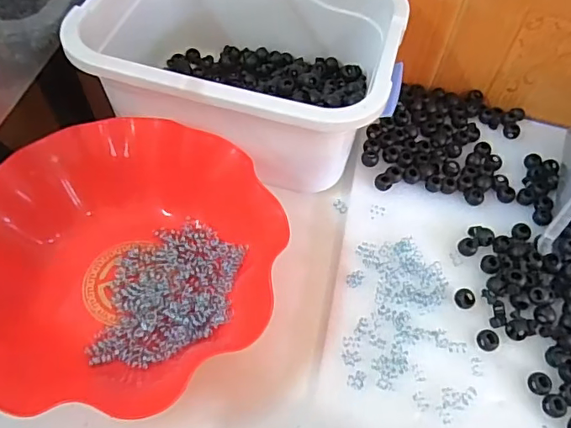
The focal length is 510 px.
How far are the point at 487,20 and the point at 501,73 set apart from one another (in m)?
0.06

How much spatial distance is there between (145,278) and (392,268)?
0.20m

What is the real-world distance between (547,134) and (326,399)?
0.35 metres

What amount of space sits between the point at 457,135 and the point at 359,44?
129 mm

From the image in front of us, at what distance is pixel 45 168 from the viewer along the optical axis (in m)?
0.40

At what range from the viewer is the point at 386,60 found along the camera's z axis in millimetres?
390

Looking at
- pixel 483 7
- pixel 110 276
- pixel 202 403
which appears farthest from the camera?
pixel 483 7

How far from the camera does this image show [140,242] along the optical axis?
0.42m

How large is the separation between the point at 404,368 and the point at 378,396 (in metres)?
0.03

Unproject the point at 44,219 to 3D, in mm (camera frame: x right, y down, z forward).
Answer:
(-187, 4, 403)

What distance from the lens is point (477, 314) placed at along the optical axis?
39.1 centimetres

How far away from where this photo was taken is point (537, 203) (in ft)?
1.47

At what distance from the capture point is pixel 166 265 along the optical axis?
0.41 metres

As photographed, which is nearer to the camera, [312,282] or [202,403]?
[202,403]

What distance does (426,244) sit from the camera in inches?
16.75

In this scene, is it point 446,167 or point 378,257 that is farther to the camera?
point 446,167

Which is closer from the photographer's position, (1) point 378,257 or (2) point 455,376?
(2) point 455,376

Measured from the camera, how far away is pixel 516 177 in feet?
1.55

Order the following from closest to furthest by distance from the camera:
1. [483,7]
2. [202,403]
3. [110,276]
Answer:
[202,403] < [110,276] < [483,7]

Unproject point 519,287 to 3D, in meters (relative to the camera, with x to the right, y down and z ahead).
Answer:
(0.181, 0.057, 0.388)

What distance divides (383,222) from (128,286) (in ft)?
0.70

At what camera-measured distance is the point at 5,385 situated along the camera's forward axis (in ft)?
1.01

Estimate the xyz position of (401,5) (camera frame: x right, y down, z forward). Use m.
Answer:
(0.099, -0.177, 0.428)
